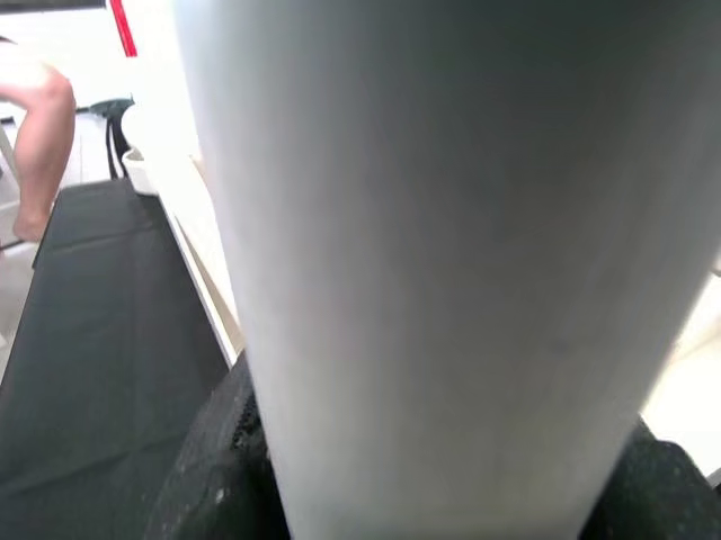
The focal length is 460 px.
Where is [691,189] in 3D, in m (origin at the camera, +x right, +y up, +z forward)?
(0.032, 0.007, 0.044)

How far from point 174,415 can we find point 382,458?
0.264 metres

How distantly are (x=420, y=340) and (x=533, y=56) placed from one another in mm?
29

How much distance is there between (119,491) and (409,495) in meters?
0.246

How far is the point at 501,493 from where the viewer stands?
61 millimetres

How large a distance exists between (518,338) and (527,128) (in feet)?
0.073

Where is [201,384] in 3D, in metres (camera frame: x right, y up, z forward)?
(-0.106, -0.079, 0.302)

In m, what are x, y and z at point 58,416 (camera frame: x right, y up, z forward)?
(-0.188, -0.094, 0.282)

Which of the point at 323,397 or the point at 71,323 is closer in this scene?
the point at 323,397

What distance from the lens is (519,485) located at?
6.0 centimetres

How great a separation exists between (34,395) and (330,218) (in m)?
0.335

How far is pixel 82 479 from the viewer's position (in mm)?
250

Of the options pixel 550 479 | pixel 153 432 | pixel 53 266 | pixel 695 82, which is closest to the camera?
pixel 695 82

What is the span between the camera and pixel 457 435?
0.055m

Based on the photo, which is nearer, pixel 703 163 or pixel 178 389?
pixel 703 163

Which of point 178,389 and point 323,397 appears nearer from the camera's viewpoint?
point 323,397

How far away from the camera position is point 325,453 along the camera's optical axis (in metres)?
0.060

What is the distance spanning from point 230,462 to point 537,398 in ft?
0.136

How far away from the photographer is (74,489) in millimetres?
245

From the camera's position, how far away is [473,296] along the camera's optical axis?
1.85 inches

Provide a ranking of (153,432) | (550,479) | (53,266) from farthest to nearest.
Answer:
(53,266)
(153,432)
(550,479)

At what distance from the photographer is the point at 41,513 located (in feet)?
0.769

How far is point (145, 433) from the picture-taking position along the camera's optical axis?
27.3 cm
